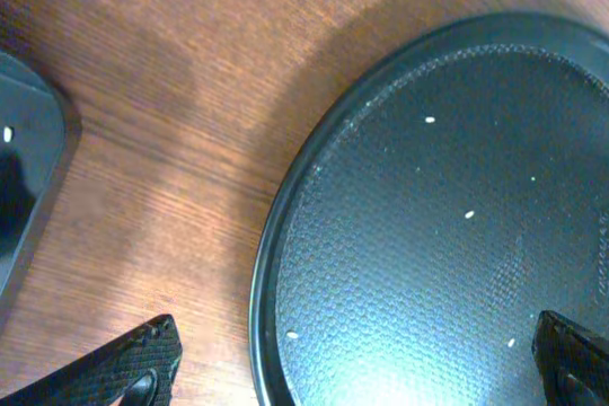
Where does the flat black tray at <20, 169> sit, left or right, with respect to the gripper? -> Left.
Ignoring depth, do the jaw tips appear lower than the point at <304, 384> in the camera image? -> No.
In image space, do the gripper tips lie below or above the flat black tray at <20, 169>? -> Below.
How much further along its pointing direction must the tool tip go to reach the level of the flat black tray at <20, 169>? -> 81 mm.
